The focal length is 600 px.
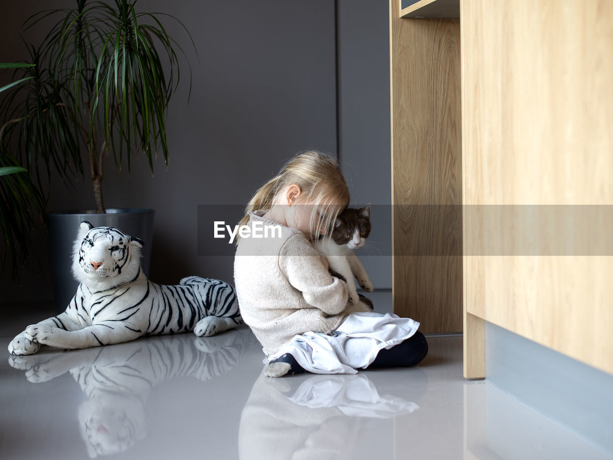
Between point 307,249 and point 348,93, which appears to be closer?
point 307,249

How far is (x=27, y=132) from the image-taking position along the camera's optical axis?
2374 mm

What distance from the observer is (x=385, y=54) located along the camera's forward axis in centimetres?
296

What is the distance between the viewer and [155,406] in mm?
1378

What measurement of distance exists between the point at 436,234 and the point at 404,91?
0.48m

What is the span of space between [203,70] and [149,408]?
193 cm

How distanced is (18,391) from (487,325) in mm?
1196

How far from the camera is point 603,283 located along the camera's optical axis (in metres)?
1.03

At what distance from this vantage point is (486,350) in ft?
5.03

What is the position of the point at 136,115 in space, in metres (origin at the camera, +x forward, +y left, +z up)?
(2.26, 0.65, 0.43)

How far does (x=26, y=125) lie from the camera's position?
238cm

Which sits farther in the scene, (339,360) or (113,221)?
(113,221)

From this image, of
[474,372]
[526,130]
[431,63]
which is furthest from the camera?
[431,63]

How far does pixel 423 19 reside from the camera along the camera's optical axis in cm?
193

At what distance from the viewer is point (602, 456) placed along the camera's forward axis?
1089 mm

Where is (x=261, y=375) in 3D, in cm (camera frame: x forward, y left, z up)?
(162, 12, -39)

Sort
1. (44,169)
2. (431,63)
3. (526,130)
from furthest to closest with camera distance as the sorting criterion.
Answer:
(44,169), (431,63), (526,130)

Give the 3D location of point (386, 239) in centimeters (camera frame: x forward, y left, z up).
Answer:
(303, -40, -5)

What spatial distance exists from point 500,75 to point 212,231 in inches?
74.7

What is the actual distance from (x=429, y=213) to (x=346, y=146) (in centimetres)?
111

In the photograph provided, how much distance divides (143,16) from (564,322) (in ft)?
7.86

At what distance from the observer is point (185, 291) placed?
219cm
